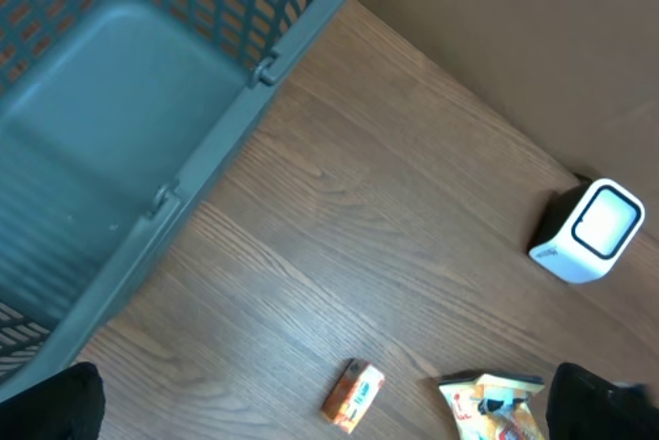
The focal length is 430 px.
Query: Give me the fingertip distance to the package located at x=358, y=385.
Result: 40.9 cm.
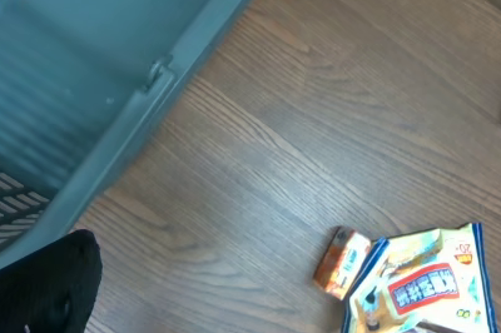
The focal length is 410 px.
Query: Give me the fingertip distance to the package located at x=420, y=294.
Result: 44.7 cm.
